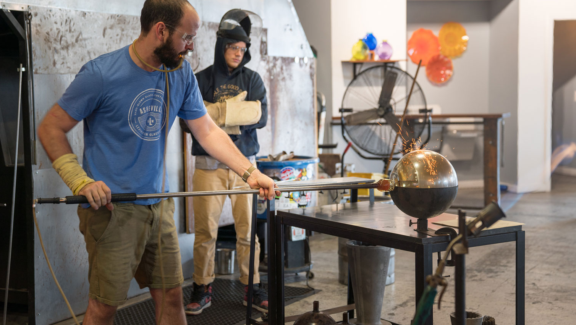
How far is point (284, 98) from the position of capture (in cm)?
520

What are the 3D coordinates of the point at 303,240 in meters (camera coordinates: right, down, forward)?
(0.12, 0.60, 4.27)

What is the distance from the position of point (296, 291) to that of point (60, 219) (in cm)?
167

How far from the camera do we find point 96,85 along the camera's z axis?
2136 mm

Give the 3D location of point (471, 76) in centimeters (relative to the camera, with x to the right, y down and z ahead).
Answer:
(314, -147, 947)

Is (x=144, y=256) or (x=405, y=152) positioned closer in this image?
(x=144, y=256)

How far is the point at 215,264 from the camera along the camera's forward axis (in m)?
4.54

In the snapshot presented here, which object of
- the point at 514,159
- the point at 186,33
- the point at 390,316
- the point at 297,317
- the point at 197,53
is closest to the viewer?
the point at 186,33

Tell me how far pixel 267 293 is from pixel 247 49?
5.54ft

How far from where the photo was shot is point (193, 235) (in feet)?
14.6

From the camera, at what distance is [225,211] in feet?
15.0

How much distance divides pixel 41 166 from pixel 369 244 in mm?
1992

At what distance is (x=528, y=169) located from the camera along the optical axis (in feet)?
27.8

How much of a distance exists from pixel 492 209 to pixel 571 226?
5.20m

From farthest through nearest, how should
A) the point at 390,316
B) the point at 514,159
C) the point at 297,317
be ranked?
the point at 514,159 → the point at 390,316 → the point at 297,317

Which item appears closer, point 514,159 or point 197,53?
point 197,53

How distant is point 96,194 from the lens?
201 centimetres

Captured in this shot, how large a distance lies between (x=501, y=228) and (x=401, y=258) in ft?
9.16

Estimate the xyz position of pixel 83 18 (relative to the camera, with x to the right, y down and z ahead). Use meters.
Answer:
(-1.29, -0.91, 3.52)

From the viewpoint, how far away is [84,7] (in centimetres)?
354

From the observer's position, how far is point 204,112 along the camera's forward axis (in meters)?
2.55

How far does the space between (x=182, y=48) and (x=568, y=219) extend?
5.67 meters

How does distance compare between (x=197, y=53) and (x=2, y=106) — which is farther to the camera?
(x=197, y=53)
